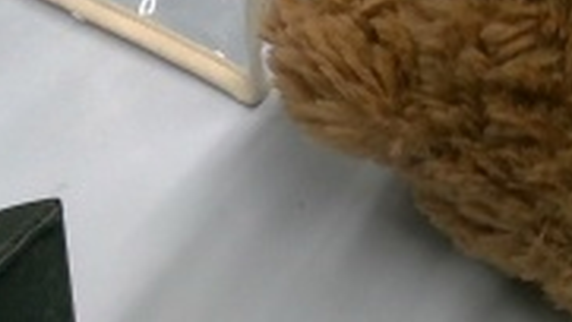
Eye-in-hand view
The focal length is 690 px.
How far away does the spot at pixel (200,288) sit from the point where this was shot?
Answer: approximately 8.3 inches
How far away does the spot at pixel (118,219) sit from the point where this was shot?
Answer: approximately 8.9 inches
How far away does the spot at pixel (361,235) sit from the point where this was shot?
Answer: approximately 8.7 inches
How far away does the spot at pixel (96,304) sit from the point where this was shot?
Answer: approximately 8.2 inches
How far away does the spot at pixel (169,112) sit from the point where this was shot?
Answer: approximately 9.9 inches
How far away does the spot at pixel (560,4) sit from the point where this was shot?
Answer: approximately 5.6 inches
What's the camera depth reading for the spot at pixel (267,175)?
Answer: approximately 9.2 inches
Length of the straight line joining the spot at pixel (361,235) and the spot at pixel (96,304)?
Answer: approximately 3.3 inches
